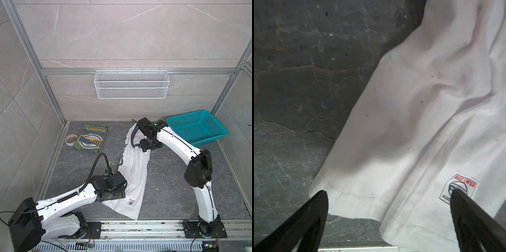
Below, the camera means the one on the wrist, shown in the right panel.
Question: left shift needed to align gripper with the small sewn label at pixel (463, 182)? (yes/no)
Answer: no

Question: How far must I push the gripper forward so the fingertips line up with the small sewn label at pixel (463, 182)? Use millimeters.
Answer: about 50 millimeters

